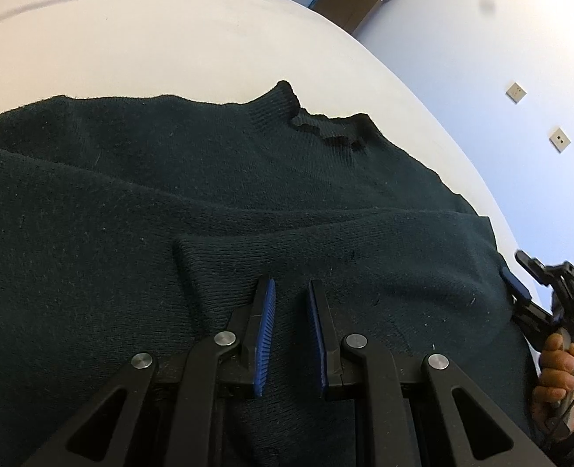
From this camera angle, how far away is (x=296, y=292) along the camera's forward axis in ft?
0.434

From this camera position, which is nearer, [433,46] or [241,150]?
[241,150]

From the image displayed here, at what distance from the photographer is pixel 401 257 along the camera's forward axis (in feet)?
0.573

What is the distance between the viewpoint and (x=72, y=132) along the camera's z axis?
4.17 inches

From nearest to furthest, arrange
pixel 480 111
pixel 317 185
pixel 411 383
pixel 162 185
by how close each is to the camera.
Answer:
1. pixel 411 383
2. pixel 162 185
3. pixel 317 185
4. pixel 480 111

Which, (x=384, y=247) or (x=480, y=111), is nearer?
(x=384, y=247)

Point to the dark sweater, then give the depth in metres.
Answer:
(122,209), 0.107 metres

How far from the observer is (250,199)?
0.498 ft

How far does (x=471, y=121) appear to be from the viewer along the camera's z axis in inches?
45.00

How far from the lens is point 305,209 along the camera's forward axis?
6.54 inches

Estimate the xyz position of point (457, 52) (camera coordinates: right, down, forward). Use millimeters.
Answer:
(1022, -1078, 1121)

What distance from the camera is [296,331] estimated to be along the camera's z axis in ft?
0.399

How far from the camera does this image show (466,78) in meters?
1.117

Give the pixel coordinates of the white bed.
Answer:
(122, 44)

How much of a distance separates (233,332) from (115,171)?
0.102 m

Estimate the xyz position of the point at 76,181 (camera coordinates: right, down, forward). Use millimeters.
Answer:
(-98, -24, 97)

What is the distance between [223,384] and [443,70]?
5.975 feet

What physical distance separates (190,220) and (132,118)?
0.077 m

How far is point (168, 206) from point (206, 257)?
3.1 centimetres
